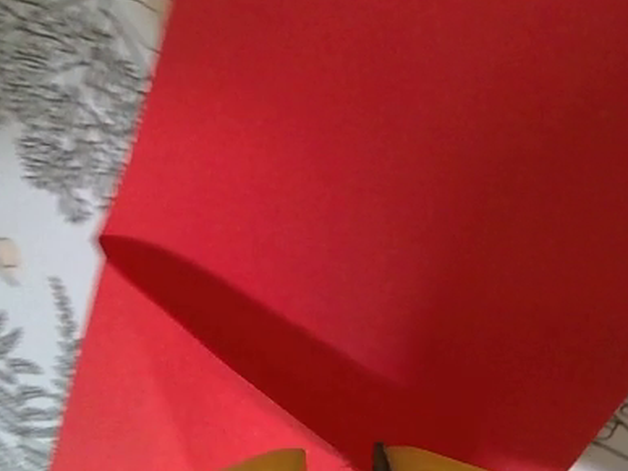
Operator: the depth at point 63,93?
Robot: 5.0 inches.
Operator: Between point 185,204 and point 38,258, what's closest to the camera?
Robot: Point 185,204.
Operator: Point 229,462 — depth?
Robot: 5.2 inches.
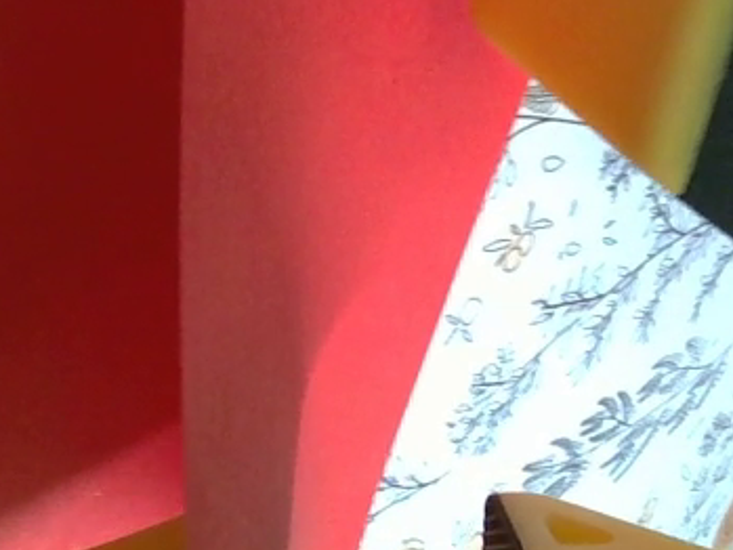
Operator: the depth at point 15,366?
Robot: 3.5 inches.
Operator: Between point 568,187 and point 482,164, what's closest to the camera?
Robot: Point 482,164.
Operator: Point 582,532 — depth?
Robot: 3.1 inches.
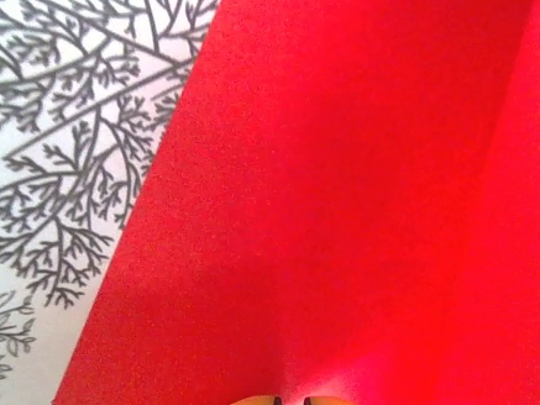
Operator: the depth at point 77,4?
Robot: 2.5 inches.
Operator: Point 451,224 — depth?
Robot: 3.8 inches.
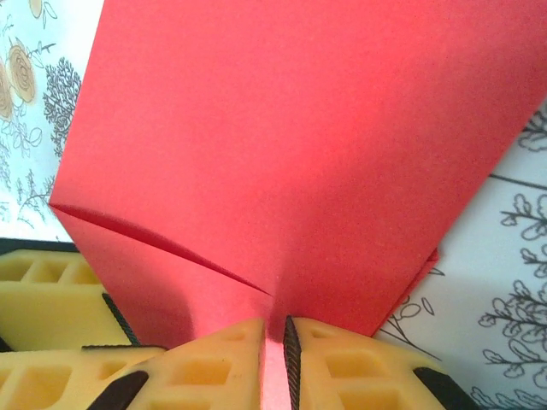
Operator: the depth at point 43,319?
Robot: 4.0 inches.
Operator: Point 170,201 — depth?
Robot: 3.6 inches.
